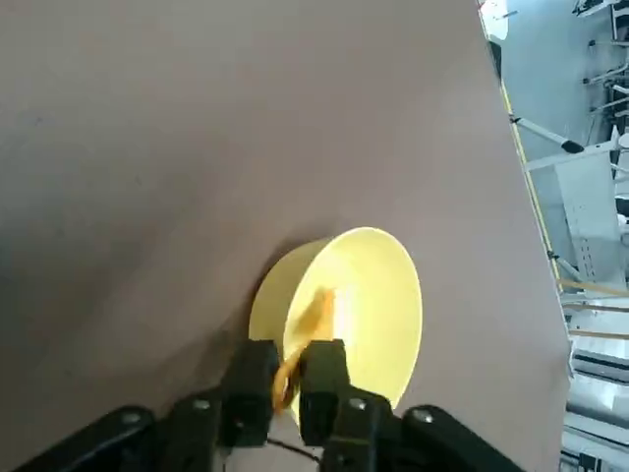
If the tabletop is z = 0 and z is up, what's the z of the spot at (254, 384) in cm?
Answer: approx. 8.4cm
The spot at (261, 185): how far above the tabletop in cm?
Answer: approx. 0.0cm
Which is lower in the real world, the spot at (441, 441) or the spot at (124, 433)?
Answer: the spot at (124, 433)
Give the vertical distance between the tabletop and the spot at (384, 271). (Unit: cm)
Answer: approx. 3.0cm
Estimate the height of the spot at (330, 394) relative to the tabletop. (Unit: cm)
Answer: approx. 10.0cm
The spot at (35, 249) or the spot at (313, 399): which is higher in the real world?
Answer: the spot at (313, 399)
